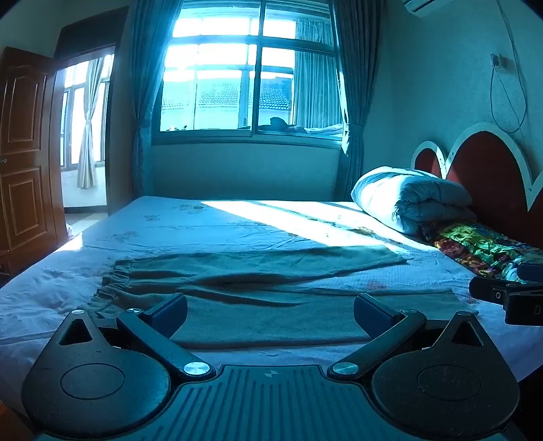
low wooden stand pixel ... No low wooden stand visible
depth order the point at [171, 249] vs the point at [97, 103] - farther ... The point at [97, 103]
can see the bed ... Yes
